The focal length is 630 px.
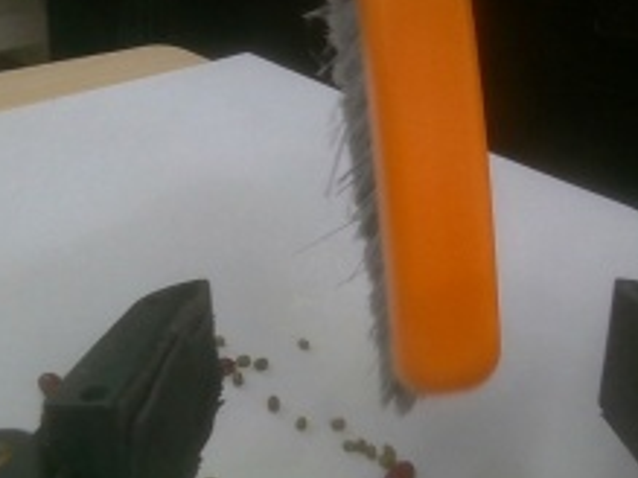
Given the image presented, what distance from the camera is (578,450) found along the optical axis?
0.809ft

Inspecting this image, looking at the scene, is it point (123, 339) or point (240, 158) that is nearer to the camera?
point (123, 339)

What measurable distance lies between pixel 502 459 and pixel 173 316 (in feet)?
0.627

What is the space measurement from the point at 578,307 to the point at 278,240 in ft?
0.546

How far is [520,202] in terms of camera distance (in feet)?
1.412

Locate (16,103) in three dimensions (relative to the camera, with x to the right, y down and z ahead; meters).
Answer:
(-0.216, -0.096, 0.470)

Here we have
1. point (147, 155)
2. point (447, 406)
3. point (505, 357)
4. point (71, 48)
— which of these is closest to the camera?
point (447, 406)

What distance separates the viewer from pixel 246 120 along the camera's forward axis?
1.539ft

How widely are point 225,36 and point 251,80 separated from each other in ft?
2.558

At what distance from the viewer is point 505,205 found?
16.70 inches

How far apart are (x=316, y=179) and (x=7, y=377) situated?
22.6 cm

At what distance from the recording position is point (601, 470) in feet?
0.785

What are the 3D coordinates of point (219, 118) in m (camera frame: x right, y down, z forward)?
(-0.070, -0.086, 0.464)

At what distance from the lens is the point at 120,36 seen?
142.8 cm

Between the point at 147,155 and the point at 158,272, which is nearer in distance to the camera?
the point at 158,272

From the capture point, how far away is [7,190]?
34.1cm

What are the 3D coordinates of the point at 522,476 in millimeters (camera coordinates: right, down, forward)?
(78, 90, 231)

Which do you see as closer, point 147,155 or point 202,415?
point 202,415

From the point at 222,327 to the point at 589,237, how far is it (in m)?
0.255

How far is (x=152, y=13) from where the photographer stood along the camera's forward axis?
1368mm

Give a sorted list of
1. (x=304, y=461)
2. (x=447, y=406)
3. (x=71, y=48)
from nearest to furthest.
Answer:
(x=304, y=461), (x=447, y=406), (x=71, y=48)

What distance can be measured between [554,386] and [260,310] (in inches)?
5.43

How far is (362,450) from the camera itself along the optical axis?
0.230 m
